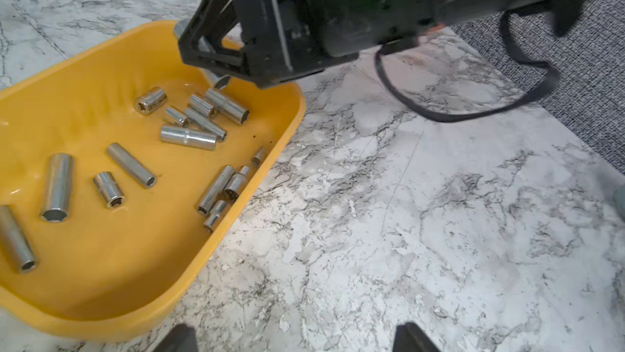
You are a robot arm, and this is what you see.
| side offset the small socket @ [109, 188] | Left by 12.9 cm |
